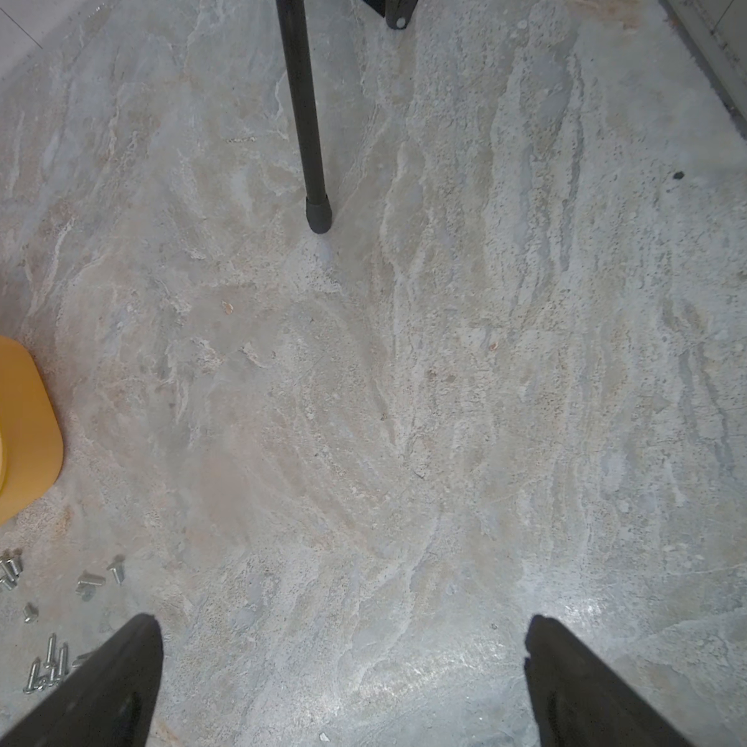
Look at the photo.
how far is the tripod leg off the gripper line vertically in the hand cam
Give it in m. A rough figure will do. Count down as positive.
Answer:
-0.06
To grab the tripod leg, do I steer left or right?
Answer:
left
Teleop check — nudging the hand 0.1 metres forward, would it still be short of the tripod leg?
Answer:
yes
